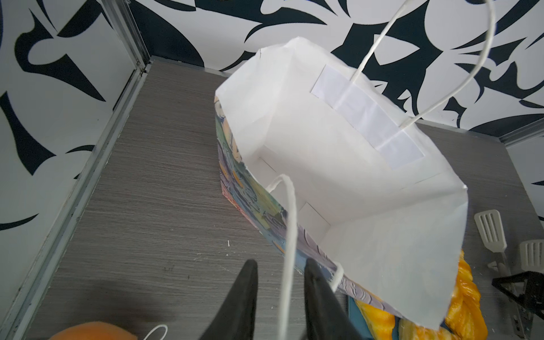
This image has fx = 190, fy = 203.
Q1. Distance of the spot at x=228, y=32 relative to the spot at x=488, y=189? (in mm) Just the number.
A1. 823

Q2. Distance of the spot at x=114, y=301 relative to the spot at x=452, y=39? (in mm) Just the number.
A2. 785

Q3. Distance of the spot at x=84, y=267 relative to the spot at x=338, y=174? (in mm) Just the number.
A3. 416

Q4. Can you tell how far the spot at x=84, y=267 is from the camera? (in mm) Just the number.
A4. 297

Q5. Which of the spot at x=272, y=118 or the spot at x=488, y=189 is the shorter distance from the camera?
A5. spot at x=272, y=118

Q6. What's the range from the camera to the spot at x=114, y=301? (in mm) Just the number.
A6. 289

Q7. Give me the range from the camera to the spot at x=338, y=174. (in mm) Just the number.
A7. 284

